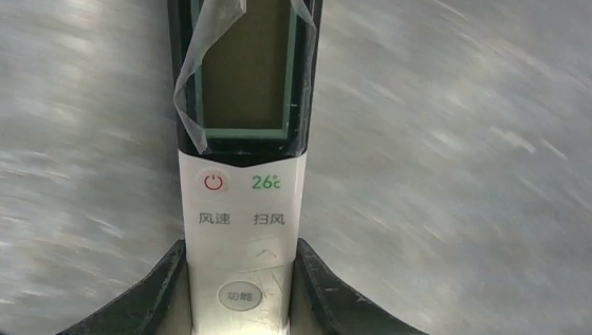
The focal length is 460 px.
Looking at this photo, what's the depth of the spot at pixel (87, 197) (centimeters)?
14.3 centimeters
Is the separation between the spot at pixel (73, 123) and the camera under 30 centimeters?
yes
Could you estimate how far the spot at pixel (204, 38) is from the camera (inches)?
3.7 inches
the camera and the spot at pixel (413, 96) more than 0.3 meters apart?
no
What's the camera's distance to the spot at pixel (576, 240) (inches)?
7.7 inches
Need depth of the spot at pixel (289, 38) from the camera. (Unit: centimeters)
9.5 centimeters
